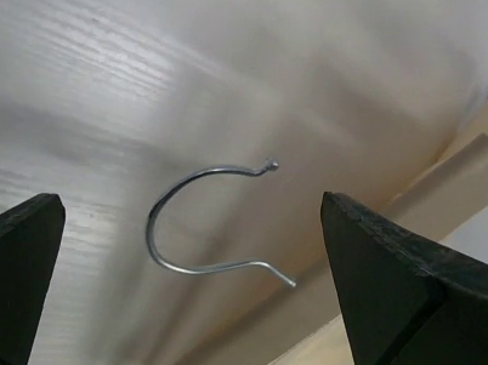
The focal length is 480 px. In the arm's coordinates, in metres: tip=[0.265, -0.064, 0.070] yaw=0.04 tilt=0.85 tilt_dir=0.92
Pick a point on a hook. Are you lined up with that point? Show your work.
Hook: at (226, 169)
Going straight down, the gripper lands at: (104, 156)
Offset right in the image ≈ 0.065 m
Offset up in the image ≈ -0.019 m
Image right, in the arm's axes = (cos(yaw), sin(yaw)) = (cos(0.04), sin(0.04)) = (0.999, 0.040)
Image up, in the arm's axes = (-sin(yaw), cos(yaw)) = (-0.040, 0.999)
Move = offset right × image right + offset up × image up = 0.065 × (0.999, 0.040) + (-0.019) × (-0.040, 0.999) = (0.066, -0.016) m
Target = tip + move = (0.265, -0.064) + (0.066, -0.016) = (0.331, -0.080) m
Length of the move = √(0.066² + (-0.016)²) = 0.068 m
Lined up (within 0.02 m)? 0.068 ≥ 0.02, so no
